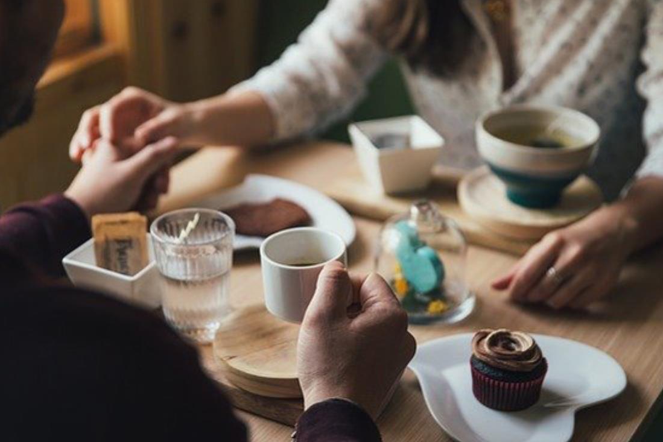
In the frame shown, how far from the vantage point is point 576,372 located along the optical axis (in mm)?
1107

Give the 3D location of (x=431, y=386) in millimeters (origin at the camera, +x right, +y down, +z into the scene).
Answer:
(110, 183, 1077)

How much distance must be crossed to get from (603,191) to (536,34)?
1.14 ft

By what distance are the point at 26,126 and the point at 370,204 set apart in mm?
959

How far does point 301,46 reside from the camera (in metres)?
1.74

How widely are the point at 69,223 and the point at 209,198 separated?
232 millimetres

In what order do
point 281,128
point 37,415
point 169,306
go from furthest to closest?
point 281,128, point 169,306, point 37,415

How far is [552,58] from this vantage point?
172 cm

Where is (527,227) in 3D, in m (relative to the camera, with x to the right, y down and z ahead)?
(0.28, 0.01, 1.38)

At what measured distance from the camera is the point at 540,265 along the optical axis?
1.26 m

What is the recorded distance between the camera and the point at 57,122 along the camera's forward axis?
2.17m

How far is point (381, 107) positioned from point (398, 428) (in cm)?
164

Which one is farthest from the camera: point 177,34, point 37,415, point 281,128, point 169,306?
point 177,34

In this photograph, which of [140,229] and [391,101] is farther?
[391,101]

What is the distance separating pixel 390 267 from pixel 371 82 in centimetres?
132

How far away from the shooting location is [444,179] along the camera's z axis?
61.3 inches

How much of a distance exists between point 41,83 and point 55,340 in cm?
147

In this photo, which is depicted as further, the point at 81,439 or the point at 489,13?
the point at 489,13

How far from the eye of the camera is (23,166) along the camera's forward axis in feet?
7.00

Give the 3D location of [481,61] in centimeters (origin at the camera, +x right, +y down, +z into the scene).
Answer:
(27, -29, 178)

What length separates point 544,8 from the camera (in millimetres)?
1711

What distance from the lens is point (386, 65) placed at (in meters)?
2.52
